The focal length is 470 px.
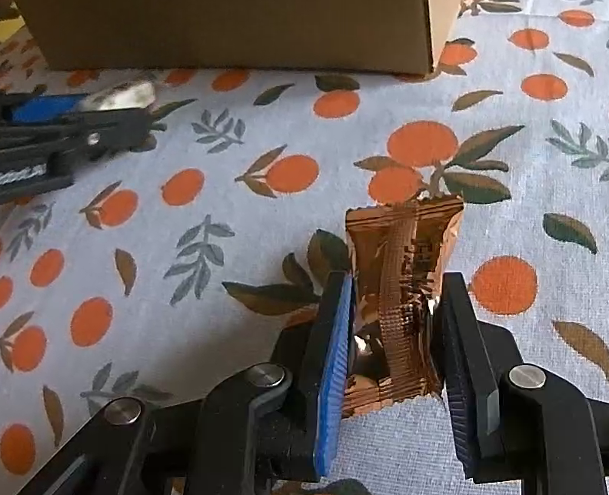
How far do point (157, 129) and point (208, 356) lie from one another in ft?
0.432

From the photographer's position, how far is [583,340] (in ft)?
0.374

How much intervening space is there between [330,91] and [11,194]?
145mm

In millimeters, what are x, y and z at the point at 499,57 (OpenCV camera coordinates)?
(90, -88, 195)

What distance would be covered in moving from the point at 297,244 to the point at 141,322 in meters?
0.063

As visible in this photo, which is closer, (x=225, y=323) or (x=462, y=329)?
(x=462, y=329)

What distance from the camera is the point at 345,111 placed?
199mm

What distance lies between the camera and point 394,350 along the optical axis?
0.109 metres

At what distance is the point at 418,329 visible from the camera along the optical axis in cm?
10.9

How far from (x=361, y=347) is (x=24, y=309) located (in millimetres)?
151

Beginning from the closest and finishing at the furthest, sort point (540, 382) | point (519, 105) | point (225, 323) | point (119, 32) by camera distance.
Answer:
point (540, 382), point (225, 323), point (519, 105), point (119, 32)

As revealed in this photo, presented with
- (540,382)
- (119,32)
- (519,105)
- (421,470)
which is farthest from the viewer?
(119,32)

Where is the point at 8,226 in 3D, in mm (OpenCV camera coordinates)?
(-160, -3, 218)

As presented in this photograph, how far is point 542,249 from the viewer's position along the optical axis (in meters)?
0.135

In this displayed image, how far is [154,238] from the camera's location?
0.604ft

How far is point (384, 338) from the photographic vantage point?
0.110 meters

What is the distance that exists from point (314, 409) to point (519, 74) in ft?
0.576

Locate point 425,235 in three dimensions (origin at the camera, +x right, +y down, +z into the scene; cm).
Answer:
(3.1, -0.3, 12.0)

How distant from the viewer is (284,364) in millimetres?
93

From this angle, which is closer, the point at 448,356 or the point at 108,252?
the point at 448,356

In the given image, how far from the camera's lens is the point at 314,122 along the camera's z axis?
199mm

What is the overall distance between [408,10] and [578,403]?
16.3 cm

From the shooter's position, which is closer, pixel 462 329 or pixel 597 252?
pixel 462 329
